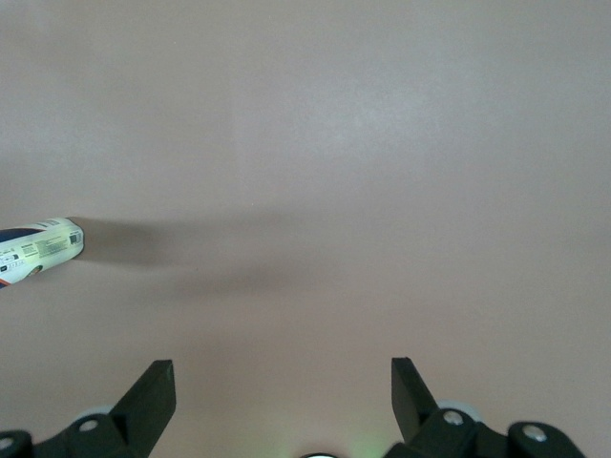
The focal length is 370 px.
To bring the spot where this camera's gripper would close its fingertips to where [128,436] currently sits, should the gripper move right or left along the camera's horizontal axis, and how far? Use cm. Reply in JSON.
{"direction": "left", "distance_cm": 4.7}

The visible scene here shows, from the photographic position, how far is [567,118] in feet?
1.926

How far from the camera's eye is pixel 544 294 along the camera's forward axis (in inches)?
25.48

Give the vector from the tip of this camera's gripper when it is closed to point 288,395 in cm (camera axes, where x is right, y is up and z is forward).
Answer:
(-2.5, -24.9, 52.5)

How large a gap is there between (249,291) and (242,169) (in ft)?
0.694

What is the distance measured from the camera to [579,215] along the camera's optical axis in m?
0.618

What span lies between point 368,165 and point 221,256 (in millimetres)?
292

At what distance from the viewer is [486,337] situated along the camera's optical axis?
0.665 m

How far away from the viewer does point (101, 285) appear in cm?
64.7

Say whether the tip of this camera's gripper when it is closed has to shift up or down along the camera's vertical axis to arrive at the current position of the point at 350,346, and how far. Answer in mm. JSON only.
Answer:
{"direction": "down", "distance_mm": 151}

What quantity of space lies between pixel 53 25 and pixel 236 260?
0.459 m

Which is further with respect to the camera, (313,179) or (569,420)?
(569,420)

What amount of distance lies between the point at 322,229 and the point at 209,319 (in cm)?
25.8

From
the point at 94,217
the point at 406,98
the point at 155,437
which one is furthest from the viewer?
the point at 94,217

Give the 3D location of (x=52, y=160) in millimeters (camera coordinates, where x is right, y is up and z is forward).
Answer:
(-420, 115, 603)

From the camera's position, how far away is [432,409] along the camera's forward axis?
0.366ft

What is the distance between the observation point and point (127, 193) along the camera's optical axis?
0.614 m

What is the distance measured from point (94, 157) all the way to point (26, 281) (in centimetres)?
25.9

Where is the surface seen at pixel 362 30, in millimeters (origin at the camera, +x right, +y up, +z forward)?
(83, 307, 562)

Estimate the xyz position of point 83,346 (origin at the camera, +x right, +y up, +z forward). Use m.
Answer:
(-0.411, -0.213, 0.671)

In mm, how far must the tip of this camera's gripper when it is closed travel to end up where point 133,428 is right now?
65

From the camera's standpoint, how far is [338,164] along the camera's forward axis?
1.980 feet

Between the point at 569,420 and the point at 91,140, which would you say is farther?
the point at 569,420

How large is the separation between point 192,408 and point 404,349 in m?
0.414

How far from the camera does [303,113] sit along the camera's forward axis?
587 mm

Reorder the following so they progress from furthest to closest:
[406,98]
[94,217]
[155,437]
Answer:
1. [94,217]
2. [406,98]
3. [155,437]
